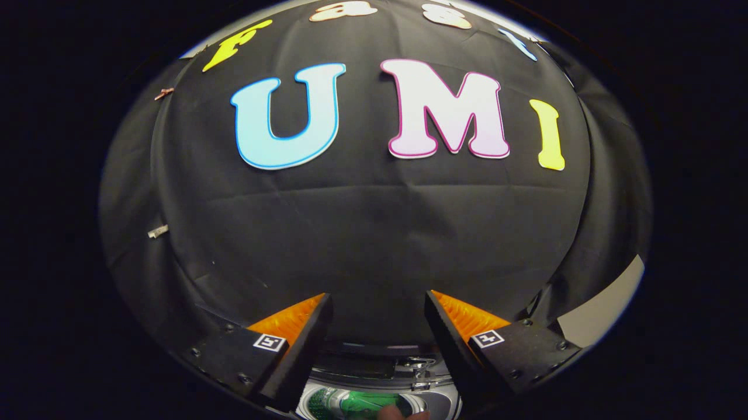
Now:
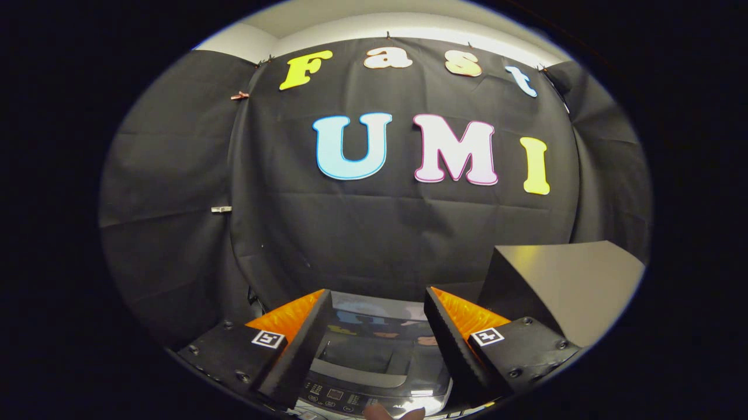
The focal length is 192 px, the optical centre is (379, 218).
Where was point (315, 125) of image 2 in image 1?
[234, 98]
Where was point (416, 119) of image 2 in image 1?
[385, 65]
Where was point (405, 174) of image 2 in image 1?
[373, 148]
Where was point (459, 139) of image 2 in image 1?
[455, 93]
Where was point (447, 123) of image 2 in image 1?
[436, 72]
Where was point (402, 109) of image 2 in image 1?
[363, 58]
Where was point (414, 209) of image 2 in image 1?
[393, 202]
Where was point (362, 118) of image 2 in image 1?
[299, 74]
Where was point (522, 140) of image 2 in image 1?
[532, 102]
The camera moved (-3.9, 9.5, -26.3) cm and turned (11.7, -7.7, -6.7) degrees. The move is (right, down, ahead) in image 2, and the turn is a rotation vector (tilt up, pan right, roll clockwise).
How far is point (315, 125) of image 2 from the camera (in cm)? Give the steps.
Match in image 1: (234, 98)
Lens distortion: too large to triangulate
Depth: about 69.5 cm
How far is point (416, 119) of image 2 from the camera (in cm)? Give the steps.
Match in image 1: (385, 65)
Lens distortion: too large to triangulate
Depth: about 66.2 cm
